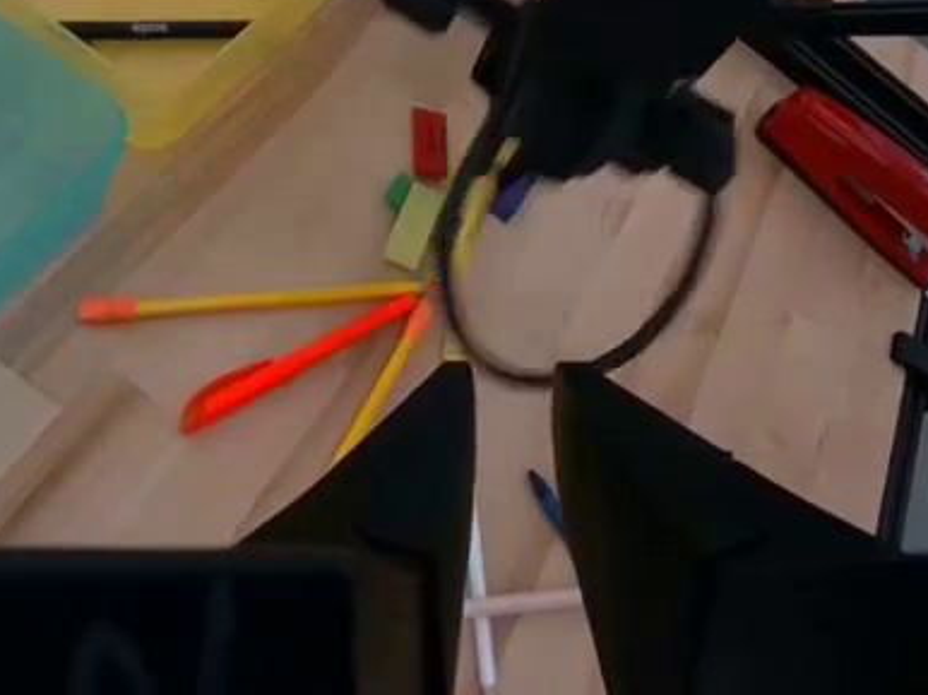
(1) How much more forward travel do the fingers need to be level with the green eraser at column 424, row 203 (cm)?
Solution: 34.4 cm.
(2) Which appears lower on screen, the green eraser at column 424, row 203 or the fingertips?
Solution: The fingertips.
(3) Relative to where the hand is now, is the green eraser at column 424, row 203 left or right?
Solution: Left.
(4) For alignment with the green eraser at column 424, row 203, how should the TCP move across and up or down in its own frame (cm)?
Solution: Left by 2.8 cm, down by 6.3 cm.
